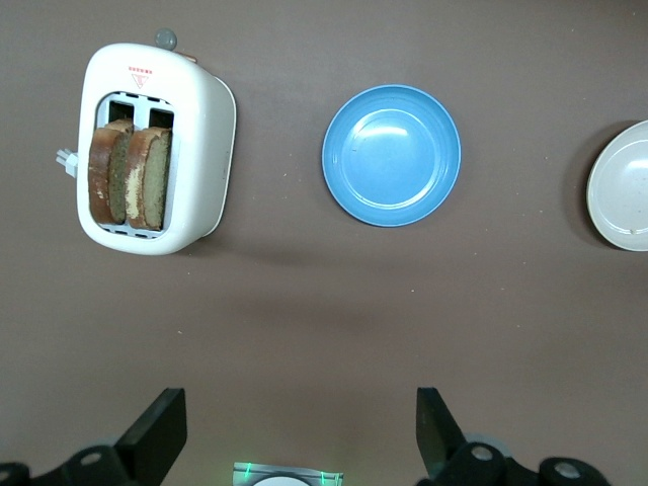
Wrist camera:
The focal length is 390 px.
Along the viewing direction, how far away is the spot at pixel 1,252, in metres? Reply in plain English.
The spot at pixel 1,252 has a depth from the camera of 0.59 metres.

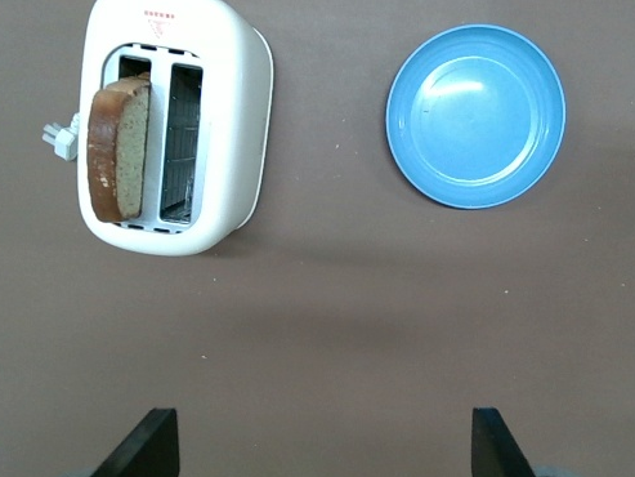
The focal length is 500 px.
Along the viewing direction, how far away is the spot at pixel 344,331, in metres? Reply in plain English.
The spot at pixel 344,331 has a depth from the camera of 0.62 metres.

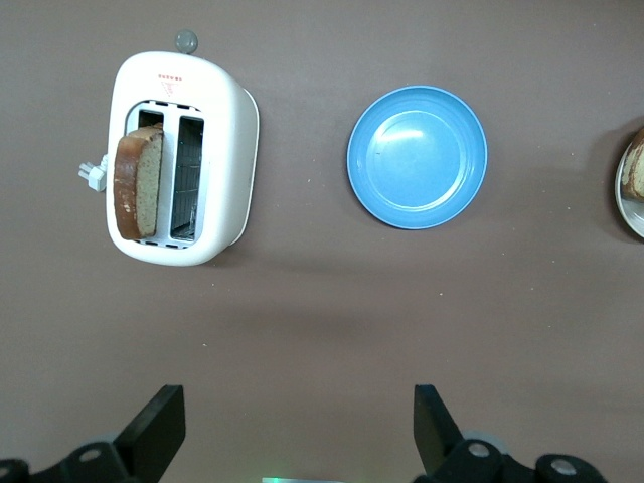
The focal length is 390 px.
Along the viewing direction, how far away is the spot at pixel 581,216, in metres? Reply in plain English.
The spot at pixel 581,216 has a depth from the camera of 0.60 metres.

